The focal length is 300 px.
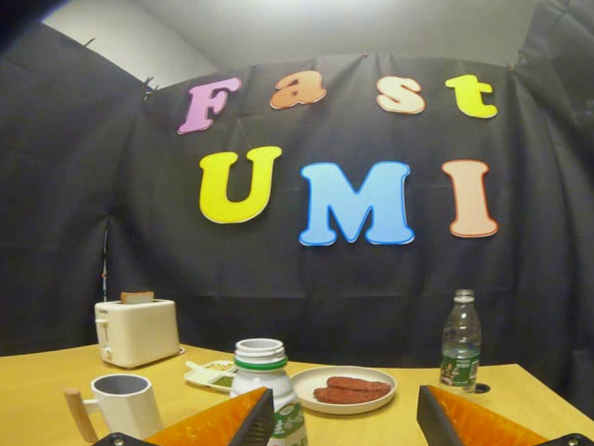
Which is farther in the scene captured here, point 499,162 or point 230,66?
point 230,66

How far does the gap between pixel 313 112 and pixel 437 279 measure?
752 mm

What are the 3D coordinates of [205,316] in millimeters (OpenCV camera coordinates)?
(-312, 333, 910)

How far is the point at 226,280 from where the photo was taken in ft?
3.007

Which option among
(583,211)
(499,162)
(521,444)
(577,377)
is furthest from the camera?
(499,162)

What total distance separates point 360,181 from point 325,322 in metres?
0.478

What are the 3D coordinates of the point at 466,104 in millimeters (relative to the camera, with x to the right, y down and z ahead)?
(544, -502, 836)

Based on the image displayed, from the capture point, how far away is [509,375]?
0.415m

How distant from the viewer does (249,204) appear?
96.3cm

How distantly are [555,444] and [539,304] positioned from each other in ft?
2.666

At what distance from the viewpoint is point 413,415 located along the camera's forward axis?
0.323 metres

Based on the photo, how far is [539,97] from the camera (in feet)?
2.347

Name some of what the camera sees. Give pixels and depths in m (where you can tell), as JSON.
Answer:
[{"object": "water bottle", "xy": [461, 342]}, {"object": "juice bottle", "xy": [278, 427]}, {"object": "cup", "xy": [125, 404], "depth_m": 0.212}, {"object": "toaster", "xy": [136, 331], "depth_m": 0.590}]

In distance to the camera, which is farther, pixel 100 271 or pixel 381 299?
pixel 100 271

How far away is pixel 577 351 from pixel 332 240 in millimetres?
800

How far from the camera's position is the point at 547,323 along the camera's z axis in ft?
1.808

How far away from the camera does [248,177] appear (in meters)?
0.995

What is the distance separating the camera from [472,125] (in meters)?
0.813
